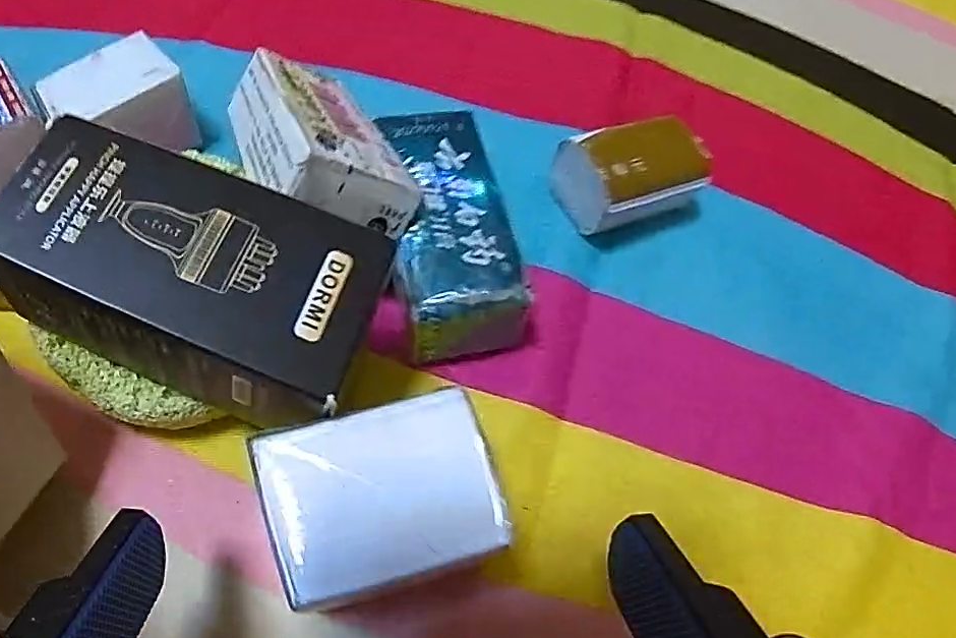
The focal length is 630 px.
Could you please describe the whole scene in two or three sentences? Several packages in different colours lie on a brightly striped surface, with most of them clustered towards the left. A black one labelled DORMI rests on a fuzzy yellow-green item. Two dark gripper fingers reach in from the bottom edge of the picture.
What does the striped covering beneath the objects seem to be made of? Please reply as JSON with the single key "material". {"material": "fabric"}
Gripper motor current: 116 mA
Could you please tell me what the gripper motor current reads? The gripper motor current reads 116 mA.
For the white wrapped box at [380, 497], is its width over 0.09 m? No
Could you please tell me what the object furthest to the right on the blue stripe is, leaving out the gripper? A small gold and white box
